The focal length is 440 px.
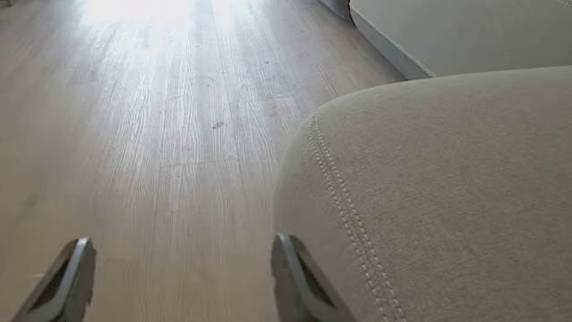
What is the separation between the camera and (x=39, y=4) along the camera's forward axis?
230.4cm

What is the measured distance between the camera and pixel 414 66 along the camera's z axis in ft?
3.661

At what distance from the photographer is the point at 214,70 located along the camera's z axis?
54.13 inches

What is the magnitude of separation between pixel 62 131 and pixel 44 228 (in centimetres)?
40.1

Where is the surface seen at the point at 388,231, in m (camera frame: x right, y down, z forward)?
(0.063, 0.045, 0.301)

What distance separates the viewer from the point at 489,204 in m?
0.301

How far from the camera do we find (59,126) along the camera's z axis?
43.80 inches

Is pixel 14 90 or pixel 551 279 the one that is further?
pixel 14 90

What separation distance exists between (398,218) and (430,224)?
0.019 m

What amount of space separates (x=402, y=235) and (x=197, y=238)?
20.86 inches

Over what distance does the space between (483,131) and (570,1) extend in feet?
1.463

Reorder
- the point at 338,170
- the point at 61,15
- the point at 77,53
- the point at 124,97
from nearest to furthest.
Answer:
the point at 338,170 → the point at 124,97 → the point at 77,53 → the point at 61,15

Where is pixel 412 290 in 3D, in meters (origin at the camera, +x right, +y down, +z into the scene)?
(0.067, 0.071, 0.262)

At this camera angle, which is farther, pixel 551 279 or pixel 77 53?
pixel 77 53

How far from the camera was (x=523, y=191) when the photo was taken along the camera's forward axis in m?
0.306

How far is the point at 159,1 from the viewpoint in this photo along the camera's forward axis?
2.151 m

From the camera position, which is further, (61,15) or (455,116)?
(61,15)

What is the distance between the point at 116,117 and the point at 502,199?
3.406 feet

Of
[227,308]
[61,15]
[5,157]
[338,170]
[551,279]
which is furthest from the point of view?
[61,15]

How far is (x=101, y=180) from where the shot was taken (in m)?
0.905

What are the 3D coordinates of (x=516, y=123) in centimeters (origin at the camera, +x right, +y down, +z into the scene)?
(16.4, -2.7, 37.1)

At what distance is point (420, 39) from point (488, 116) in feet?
2.399

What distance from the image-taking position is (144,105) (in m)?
1.199
